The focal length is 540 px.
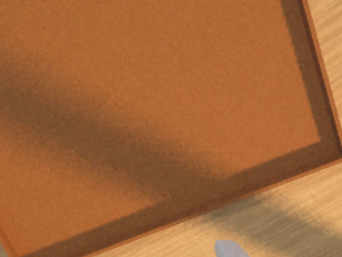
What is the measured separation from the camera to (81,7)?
39.6 cm

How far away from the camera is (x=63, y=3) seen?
15.51 inches

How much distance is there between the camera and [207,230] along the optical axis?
469mm

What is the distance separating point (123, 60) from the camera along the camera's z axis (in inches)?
16.22

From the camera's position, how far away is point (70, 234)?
17.83 inches
